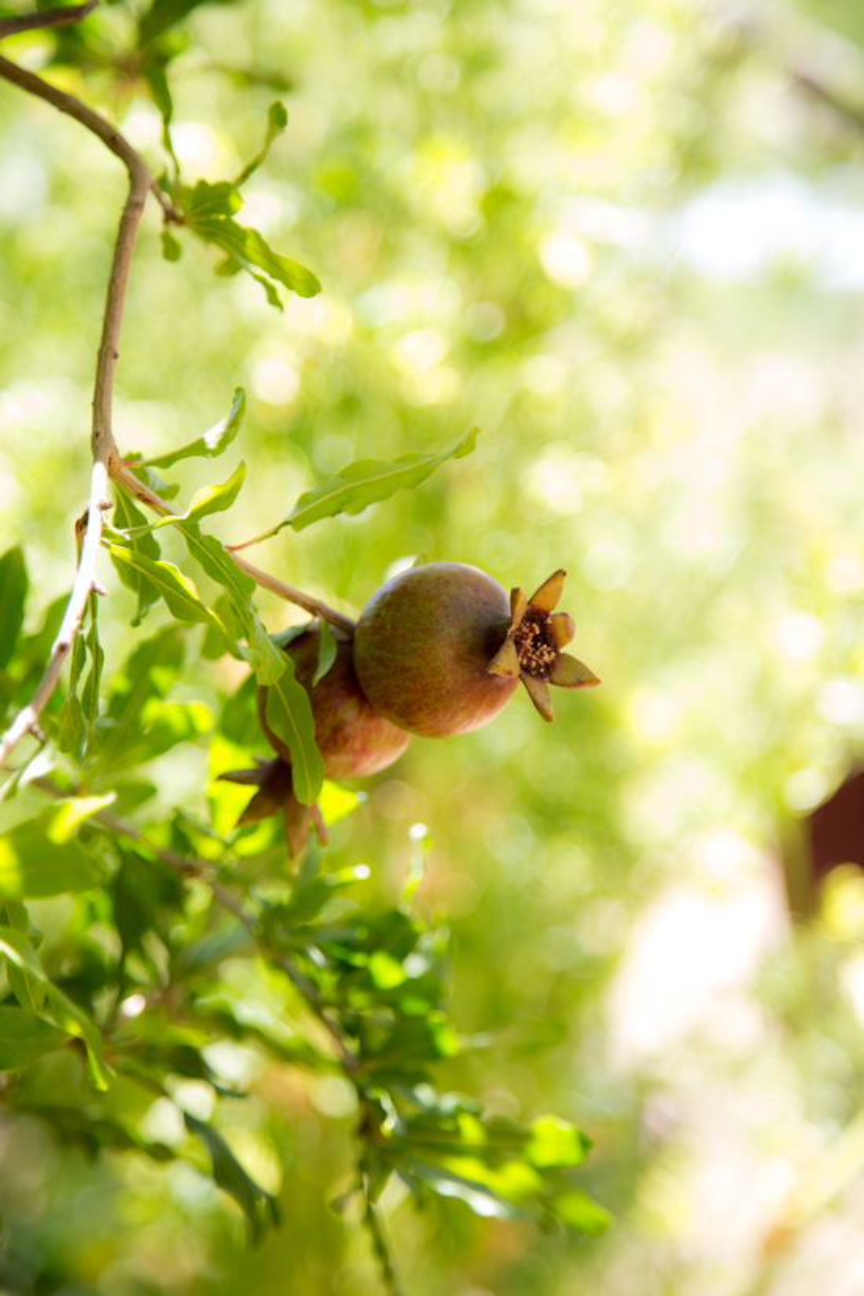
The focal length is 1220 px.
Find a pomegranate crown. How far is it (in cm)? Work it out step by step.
Position in the image: (541, 646)
Edge pixels: (542, 583), (549, 720)
Size in pixels = sqrt((549 - 542)**2 + (720 - 583)**2) = 137 px
Real size ~ 3.8 cm
Distance from the camera = focal length * real size / size in pixels = 1220 * 3.8 / 137 = 33.8 cm
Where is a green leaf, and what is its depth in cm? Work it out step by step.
Position in the image: (371, 484)
Edge pixels: (277, 528), (475, 442)
Size in pixels = sqrt((475 - 277)**2 + (528 - 442)**2) = 216 px
Real size ~ 6.2 cm
Distance from the camera = focal length * real size / size in pixels = 1220 * 6.2 / 216 = 35.0 cm
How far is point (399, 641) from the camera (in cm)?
33.2
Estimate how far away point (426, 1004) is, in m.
0.43
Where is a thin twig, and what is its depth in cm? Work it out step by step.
Position in the image: (241, 561)
Edge pixels: (112, 470), (351, 633)
Size in pixels = sqrt((351 - 112)**2 + (633 - 470)**2) = 289 px
Real size ~ 7.8 cm
Distance from the camera = focal length * real size / size in pixels = 1220 * 7.8 / 289 = 32.9 cm
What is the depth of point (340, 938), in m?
0.45
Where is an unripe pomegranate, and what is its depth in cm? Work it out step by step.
Position in the image: (461, 648)
Edge pixels: (354, 654), (571, 638)
Size in pixels = sqrt((571 - 354)**2 + (654 - 638)**2) = 218 px
Real size ~ 5.9 cm
Distance from the camera = focal length * real size / size in pixels = 1220 * 5.9 / 218 = 33.0 cm
